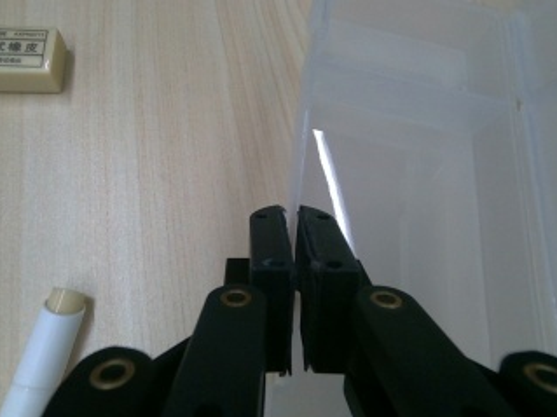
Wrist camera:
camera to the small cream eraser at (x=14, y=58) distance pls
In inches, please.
About 5.2in.
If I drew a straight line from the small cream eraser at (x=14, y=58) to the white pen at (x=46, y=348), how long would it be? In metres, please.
Around 0.105m, point to point.
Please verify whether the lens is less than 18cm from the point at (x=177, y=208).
Yes
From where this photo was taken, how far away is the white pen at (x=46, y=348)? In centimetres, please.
10.6cm from the camera.
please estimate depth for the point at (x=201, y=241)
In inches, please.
Roughly 5.3in from the viewpoint.
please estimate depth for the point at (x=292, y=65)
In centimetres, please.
It's about 16.9cm away.
